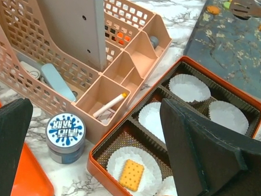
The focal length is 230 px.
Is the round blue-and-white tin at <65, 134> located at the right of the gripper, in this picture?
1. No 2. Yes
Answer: 1
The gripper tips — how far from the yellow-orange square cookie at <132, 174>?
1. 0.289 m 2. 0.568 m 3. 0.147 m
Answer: 1
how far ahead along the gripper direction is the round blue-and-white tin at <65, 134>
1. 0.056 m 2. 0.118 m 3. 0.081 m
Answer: 3
